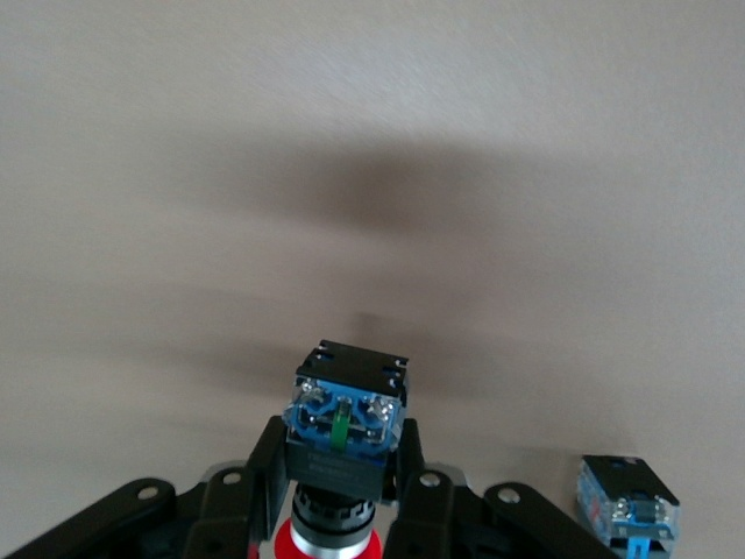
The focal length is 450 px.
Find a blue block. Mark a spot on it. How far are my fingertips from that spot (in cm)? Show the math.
Where the fingertips would meet: at (345, 445), depth ≈ 16.4 cm
Blue block: at (629, 502), depth ≈ 19.7 cm
Forward = object depth - fingertip depth = 19.7 - 16.4 = 3.3 cm
Right of the fingertips ≈ 12.3 cm
Down from the fingertips ≈ 3.8 cm
Total distance = √(forward² + right² + down²) = √(3.3² + 12.3² + 3.8²) = 13.3 cm
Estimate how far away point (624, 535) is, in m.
0.195
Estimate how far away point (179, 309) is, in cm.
21.5
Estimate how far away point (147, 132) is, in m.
0.190
